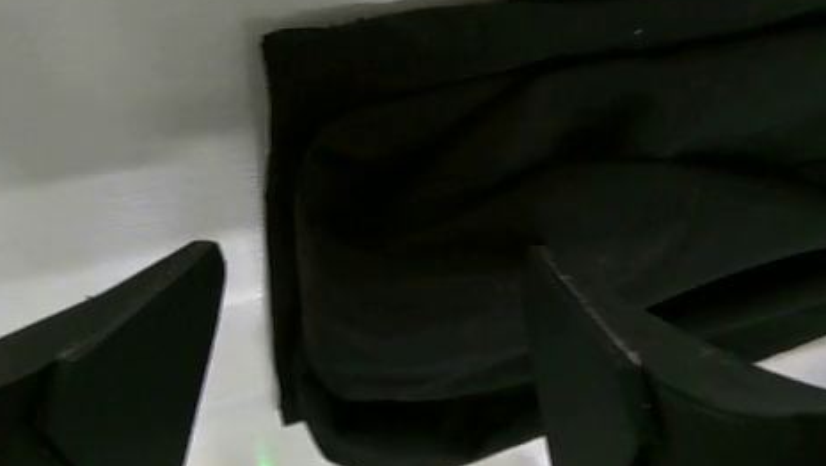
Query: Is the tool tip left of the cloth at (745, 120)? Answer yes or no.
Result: Yes.
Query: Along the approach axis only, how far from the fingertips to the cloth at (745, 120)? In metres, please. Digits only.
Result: 0.051
